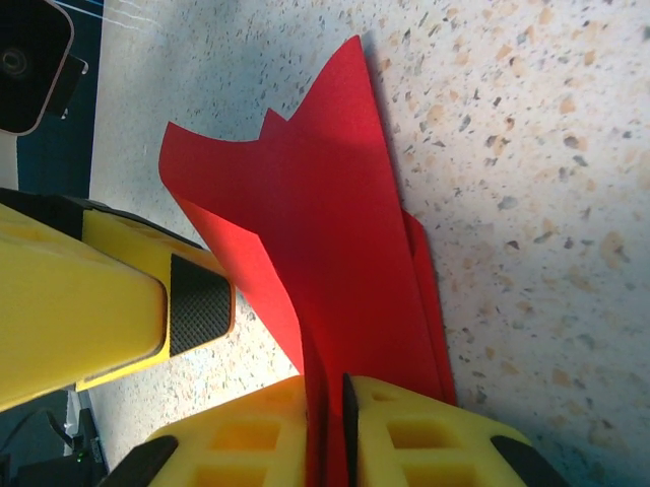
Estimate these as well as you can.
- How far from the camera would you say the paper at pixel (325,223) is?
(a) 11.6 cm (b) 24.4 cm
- (a)
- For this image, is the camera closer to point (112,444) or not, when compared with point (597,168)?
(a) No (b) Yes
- (a)
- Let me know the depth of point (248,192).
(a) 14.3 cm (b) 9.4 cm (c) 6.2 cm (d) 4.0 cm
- (a)
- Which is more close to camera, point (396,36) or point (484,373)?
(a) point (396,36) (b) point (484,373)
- (b)
